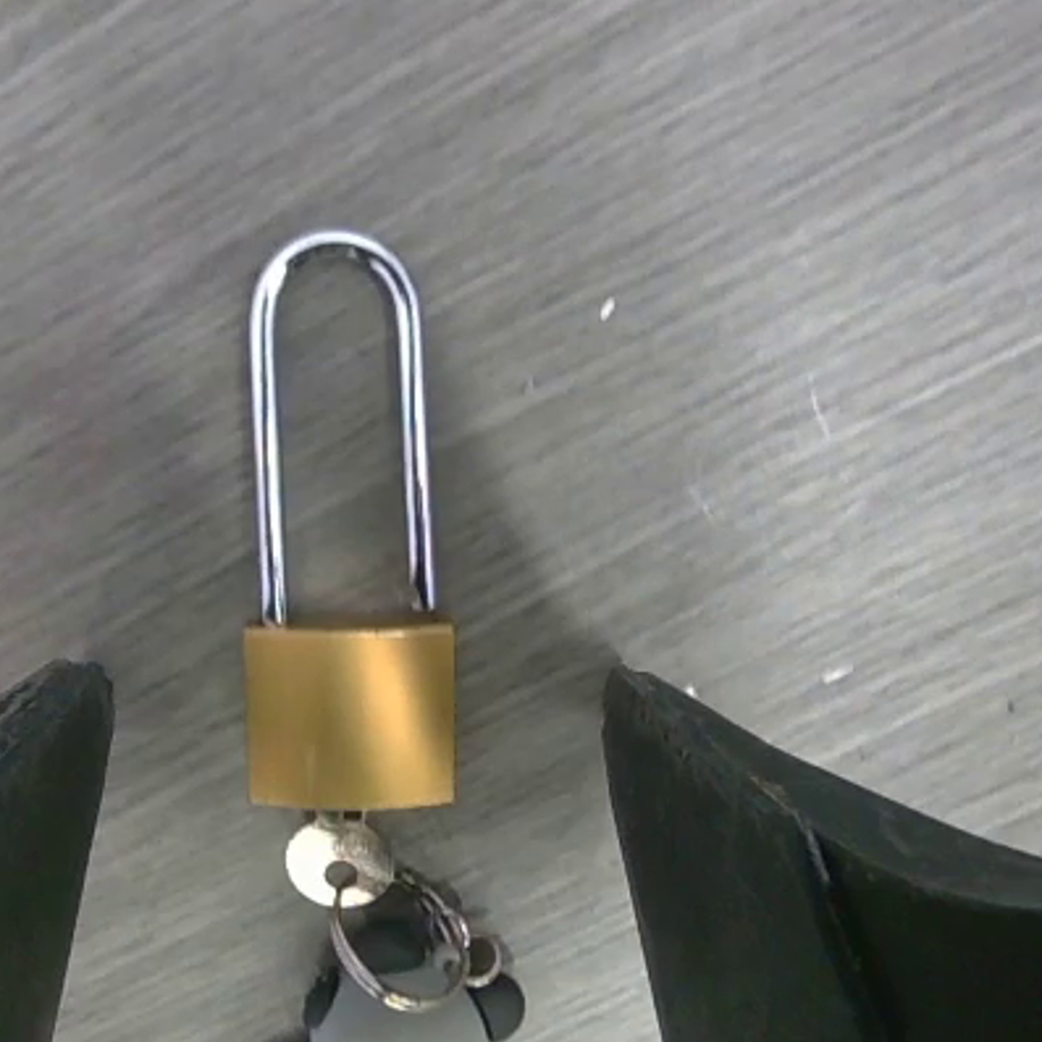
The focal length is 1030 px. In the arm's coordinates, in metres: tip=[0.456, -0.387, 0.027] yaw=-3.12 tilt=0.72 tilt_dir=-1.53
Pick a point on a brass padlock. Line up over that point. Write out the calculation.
Brass padlock: pixel (353, 694)
Where the gripper would land: (357, 687)
Gap right in the picture ≈ 0.000 m
Gap up in the picture ≈ 0.002 m
Picture right, in the arm's axes = (cos(yaw), sin(yaw)) = (cos(-3.12), sin(-3.12)) = (-1.000, -0.022)
Picture up, in the arm's axes = (-sin(yaw), cos(yaw)) = (0.022, -1.000)
Move = gap right * picture right + gap up * picture up = 0.000 * (-1.000, -0.022) + 0.002 * (0.022, -1.000) = (0.000, -0.002) m
Target = tip + move = (0.456, -0.387) + (0.000, -0.002) = (0.456, -0.389) m
Distance to move = sqrt(0.000^2 + (-0.002)^2) = 0.002 m
Lined up before moving (within 0.02 m)? 0.002 < 0.02, so yes
